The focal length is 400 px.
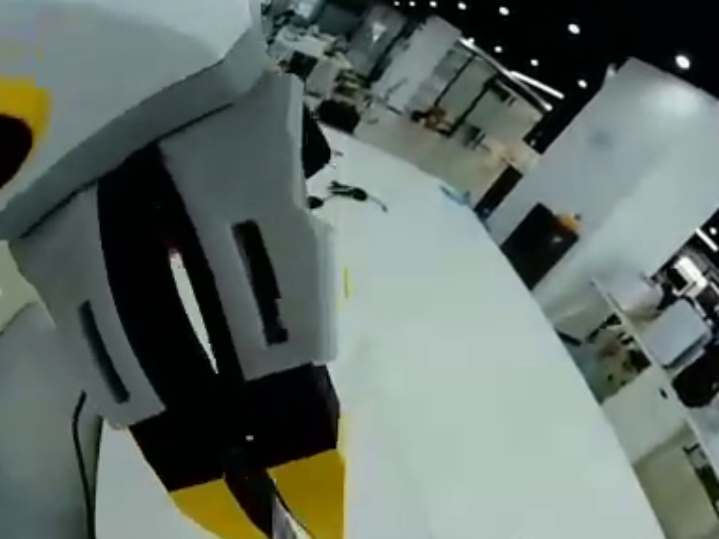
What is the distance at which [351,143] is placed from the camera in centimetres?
164.7

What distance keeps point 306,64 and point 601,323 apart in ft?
14.825

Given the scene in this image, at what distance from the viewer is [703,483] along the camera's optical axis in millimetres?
2731

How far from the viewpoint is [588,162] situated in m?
2.631

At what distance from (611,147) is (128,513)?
3259 mm

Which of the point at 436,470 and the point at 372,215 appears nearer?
the point at 436,470

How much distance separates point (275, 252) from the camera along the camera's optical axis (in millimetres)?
76

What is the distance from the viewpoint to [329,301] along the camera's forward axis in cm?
8.2

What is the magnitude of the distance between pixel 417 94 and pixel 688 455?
6538mm

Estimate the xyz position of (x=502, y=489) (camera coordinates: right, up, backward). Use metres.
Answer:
(0.230, -0.358, -0.547)

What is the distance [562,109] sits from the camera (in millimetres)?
3139

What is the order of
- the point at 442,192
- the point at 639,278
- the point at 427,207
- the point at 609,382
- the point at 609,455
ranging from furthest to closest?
the point at 609,382, the point at 639,278, the point at 442,192, the point at 427,207, the point at 609,455

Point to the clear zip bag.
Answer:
(299,532)

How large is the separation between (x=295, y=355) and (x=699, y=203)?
3414 mm

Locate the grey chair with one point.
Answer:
(4,498)

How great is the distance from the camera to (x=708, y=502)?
250.7cm

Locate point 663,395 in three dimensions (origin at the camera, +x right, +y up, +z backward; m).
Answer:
(1.749, -0.646, -1.712)

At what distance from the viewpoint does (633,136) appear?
2.328 metres
